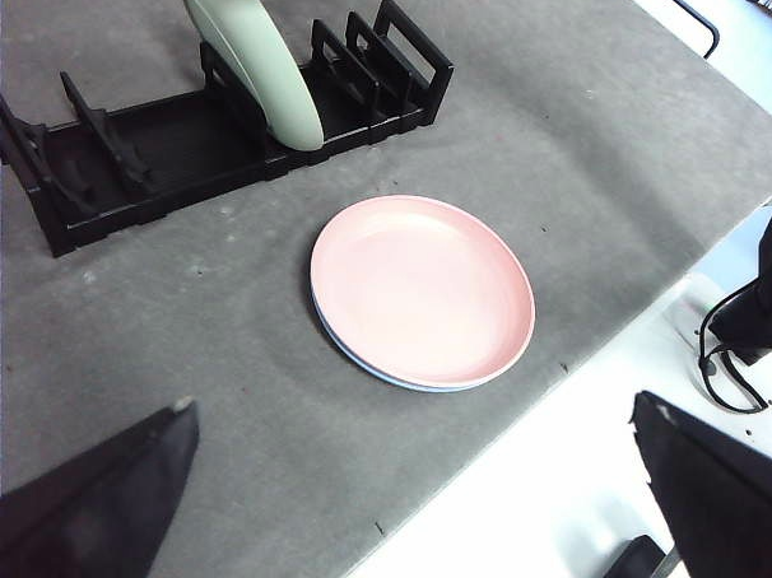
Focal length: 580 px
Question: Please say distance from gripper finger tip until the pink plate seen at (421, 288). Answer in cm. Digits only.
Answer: 40

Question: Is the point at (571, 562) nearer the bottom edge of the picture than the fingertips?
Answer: yes

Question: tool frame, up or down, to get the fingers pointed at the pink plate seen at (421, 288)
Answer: down

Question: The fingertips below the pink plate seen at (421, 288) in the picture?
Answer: yes

